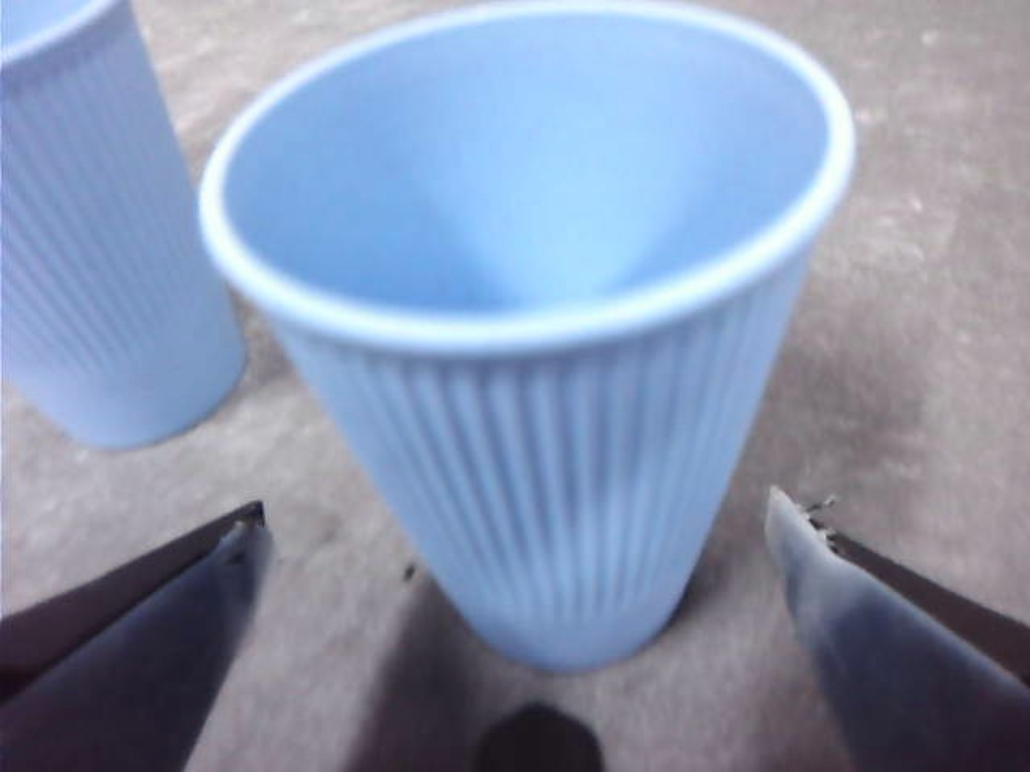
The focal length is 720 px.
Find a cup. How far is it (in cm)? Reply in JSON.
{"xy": [556, 362], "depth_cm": 7.3}
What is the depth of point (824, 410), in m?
0.19
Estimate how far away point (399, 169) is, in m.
0.12
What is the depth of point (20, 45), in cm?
13.3
